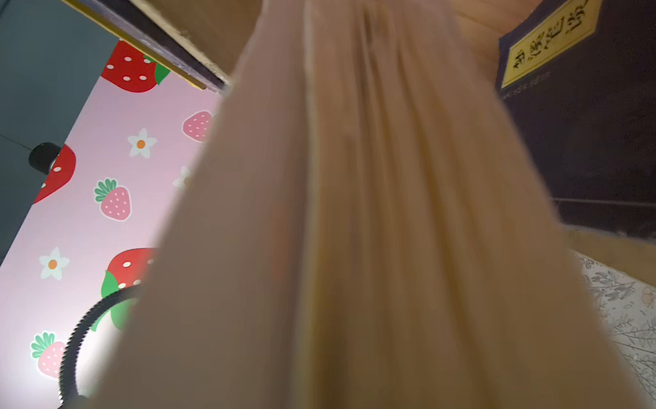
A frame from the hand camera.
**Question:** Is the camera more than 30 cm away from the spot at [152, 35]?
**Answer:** No

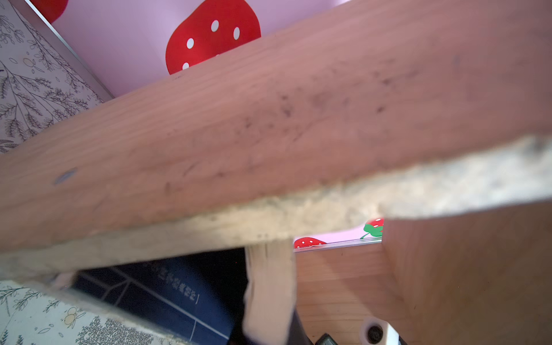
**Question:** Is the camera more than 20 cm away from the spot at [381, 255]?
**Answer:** Yes

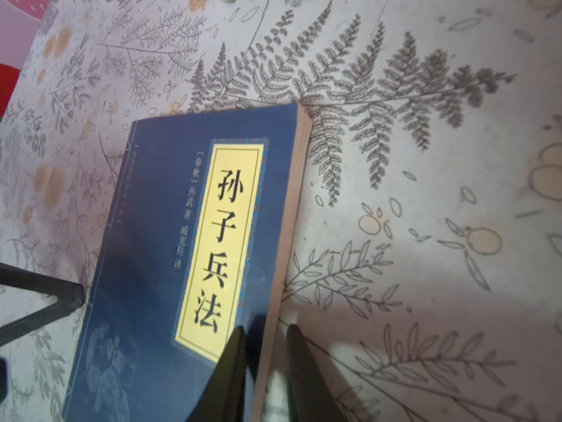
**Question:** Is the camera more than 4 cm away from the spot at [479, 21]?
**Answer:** Yes

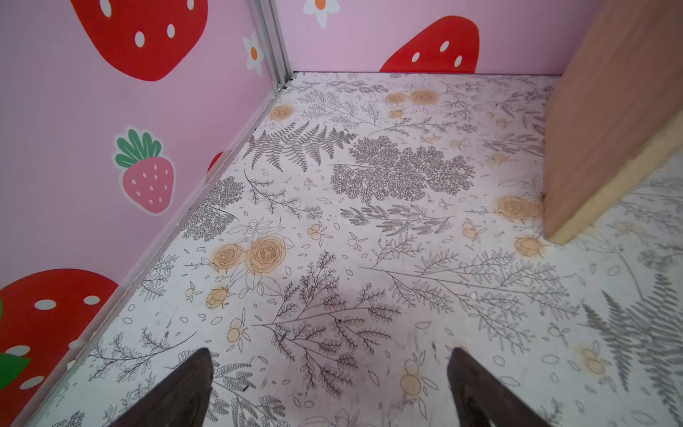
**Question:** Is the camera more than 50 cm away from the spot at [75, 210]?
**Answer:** No

